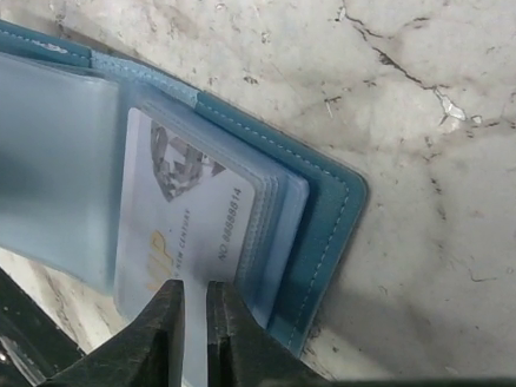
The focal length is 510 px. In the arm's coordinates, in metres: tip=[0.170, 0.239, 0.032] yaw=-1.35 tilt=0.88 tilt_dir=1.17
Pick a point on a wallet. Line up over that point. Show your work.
Wallet: pixel (32, 119)
Going straight down, the gripper lands at: (245, 265)
Error right in the image ≈ -0.074 m
Error up in the image ≈ 0.040 m
Image right, in the arm's axes = (cos(yaw), sin(yaw)) = (cos(-1.35), sin(-1.35)) = (0.219, -0.976)
Image up, in the arm's axes = (-sin(yaw), cos(yaw)) = (0.976, 0.219)
Move = error right · image right + error up · image up = -0.074 · (0.219, -0.976) + 0.040 · (0.976, 0.219) = (0.023, 0.081) m
New position = tip + move = (0.170, 0.239) + (0.023, 0.081) = (0.193, 0.320) m
Length of the move = √(0.023² + 0.081²) = 0.084 m
Lined up already (within 0.02 m)? 0.084 ≥ 0.02, so no
